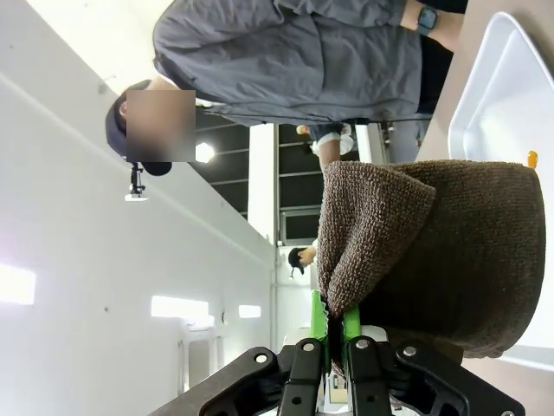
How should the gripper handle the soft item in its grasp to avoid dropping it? It should keep a firm, steady pinch on the fabric and move slowly.
what is distance of pixel (491, 375) to the camera
[m] 0.34m
I want to know how far pixel (491, 375) is from pixel (254, 140). [m] 6.71m
distance from the brown cloth near (450, 251) to pixel (191, 339)? [m] 3.16m
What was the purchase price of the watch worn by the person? The photo cannot show that.
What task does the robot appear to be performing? Manipulating a cloth, possibly to wipe a tray.
